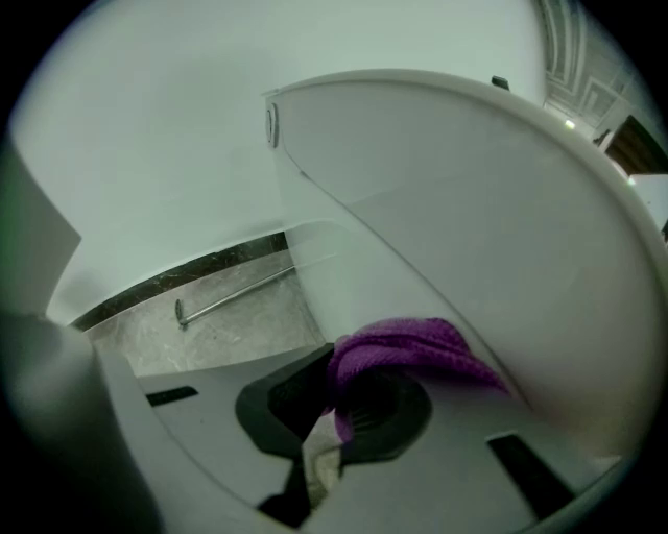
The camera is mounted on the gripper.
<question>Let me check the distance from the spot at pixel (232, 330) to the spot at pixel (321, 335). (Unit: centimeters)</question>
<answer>approx 28.2 centimeters</answer>
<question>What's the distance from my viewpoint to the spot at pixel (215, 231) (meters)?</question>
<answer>Roughly 0.448 meters.</answer>
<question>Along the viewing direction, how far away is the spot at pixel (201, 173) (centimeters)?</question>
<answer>Its depth is about 31.3 centimeters.</answer>
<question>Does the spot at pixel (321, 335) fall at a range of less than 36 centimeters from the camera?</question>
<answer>no</answer>
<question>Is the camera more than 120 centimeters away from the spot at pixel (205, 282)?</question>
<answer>no</answer>
